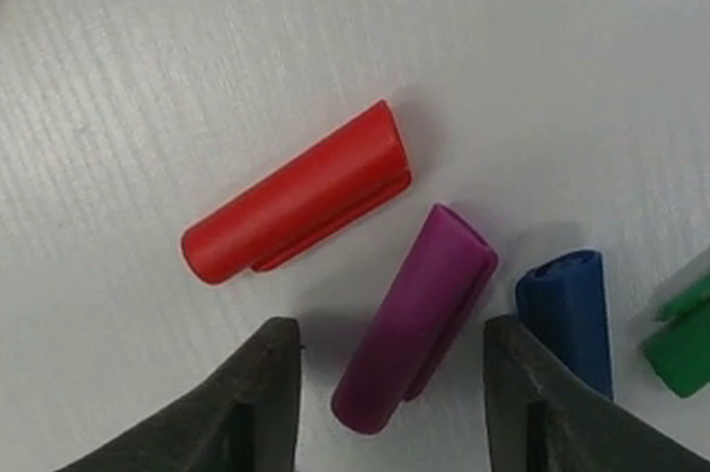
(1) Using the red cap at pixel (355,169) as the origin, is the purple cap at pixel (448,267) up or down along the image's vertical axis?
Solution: down
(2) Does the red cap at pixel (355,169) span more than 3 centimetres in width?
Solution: nope
